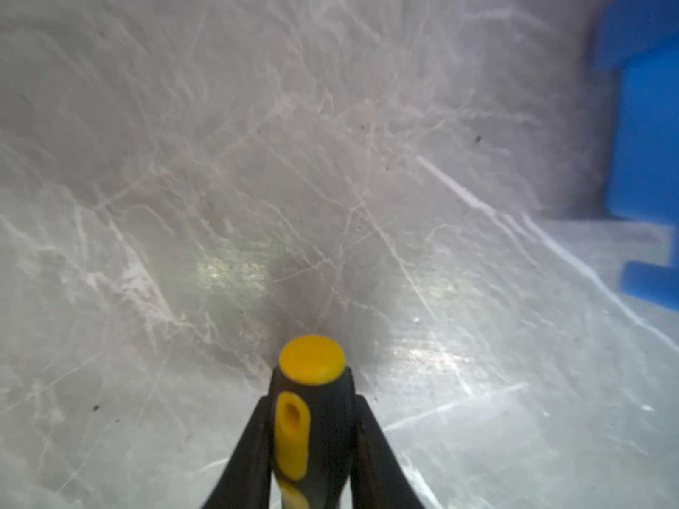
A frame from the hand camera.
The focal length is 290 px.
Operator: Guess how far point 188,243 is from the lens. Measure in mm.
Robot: 102 mm.
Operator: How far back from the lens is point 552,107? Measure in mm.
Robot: 96 mm.
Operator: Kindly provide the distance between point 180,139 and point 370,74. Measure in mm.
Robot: 68 mm.
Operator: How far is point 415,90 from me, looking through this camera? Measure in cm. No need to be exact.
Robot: 9 cm.
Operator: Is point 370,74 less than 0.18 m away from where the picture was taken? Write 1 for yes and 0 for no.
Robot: 1
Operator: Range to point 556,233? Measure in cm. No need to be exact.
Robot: 11 cm.
